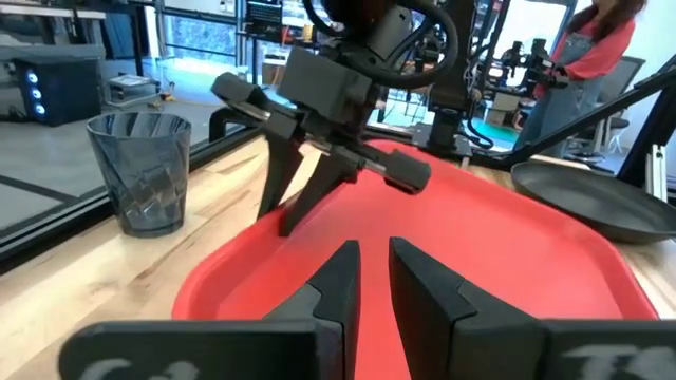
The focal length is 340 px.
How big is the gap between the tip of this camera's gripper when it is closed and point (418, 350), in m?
0.04

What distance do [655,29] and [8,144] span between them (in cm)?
571.7

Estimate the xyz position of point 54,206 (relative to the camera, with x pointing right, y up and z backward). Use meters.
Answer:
(-1.582, -0.067, -1.867)

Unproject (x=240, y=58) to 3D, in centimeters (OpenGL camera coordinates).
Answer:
(-144.1, 193.9, -486.6)

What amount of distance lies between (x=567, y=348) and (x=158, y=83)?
15.338 feet

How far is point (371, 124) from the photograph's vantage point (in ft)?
2.82

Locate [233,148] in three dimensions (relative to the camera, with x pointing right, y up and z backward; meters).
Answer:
(-0.196, 0.084, -0.625)

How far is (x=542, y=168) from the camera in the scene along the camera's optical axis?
0.73 m

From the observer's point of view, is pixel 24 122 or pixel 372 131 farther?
pixel 24 122

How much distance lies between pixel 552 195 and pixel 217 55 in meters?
5.19

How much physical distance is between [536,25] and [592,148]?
4.624 feet

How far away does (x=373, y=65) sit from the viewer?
243 mm

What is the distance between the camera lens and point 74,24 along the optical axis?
133.21 inches

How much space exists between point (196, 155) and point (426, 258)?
0.52 meters

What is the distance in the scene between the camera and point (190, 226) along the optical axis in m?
0.39

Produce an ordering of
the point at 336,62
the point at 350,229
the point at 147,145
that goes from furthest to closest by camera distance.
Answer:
the point at 350,229 → the point at 147,145 → the point at 336,62

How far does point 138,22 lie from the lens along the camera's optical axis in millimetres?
4081

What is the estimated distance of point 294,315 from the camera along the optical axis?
0.201 feet

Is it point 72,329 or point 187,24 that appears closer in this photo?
point 72,329

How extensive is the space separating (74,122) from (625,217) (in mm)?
3782

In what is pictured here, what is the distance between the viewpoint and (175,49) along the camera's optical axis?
4.96 m

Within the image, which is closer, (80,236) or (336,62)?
(336,62)

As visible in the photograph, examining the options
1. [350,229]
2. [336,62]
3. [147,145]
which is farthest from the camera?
[350,229]

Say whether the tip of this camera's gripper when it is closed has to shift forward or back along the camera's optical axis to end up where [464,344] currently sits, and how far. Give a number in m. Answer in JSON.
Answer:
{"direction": "back", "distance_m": 0.054}

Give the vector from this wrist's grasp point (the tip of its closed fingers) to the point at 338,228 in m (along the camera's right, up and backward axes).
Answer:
(-0.013, -0.018, -0.266)

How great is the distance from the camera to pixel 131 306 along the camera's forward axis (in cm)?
27.9

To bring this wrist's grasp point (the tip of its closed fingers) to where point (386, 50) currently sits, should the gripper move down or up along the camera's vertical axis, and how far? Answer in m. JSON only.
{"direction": "up", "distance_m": 0.127}
